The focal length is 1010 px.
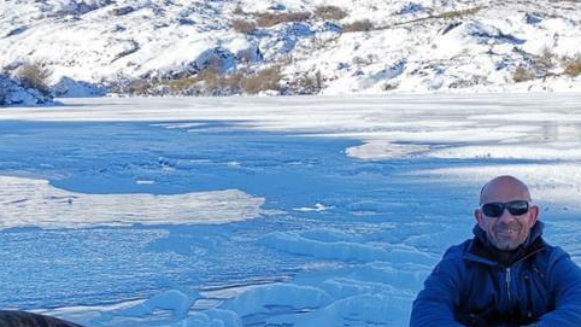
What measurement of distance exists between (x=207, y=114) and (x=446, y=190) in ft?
114

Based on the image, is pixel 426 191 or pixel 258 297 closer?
pixel 258 297

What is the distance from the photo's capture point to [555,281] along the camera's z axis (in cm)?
476

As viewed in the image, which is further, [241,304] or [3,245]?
[3,245]

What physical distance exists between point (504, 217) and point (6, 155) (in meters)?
21.2

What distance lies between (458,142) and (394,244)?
14.1 metres

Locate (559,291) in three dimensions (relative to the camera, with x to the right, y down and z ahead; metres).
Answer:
(1.29, 0.61, 4.72)

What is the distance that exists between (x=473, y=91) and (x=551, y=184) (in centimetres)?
6422

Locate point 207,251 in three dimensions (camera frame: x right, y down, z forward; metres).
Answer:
(-0.84, 0.92, 10.69)

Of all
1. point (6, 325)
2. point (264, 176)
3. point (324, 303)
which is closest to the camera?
point (6, 325)

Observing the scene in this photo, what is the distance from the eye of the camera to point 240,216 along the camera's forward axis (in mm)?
13190

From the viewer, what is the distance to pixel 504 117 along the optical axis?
36280 millimetres

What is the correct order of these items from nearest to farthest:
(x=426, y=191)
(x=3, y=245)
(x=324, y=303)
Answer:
1. (x=324, y=303)
2. (x=3, y=245)
3. (x=426, y=191)

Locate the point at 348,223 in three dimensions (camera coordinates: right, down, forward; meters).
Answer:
(0.71, 0.73, 12.18)

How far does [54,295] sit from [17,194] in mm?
7710

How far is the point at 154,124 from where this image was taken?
38.6 meters

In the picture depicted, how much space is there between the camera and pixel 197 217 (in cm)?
1321

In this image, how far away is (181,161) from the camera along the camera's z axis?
21.6 m

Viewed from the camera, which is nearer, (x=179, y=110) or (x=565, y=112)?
(x=565, y=112)

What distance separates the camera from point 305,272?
31.1ft

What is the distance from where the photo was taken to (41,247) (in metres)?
11.2

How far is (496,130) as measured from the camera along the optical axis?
94.3 feet

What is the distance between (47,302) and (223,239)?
3.17 m
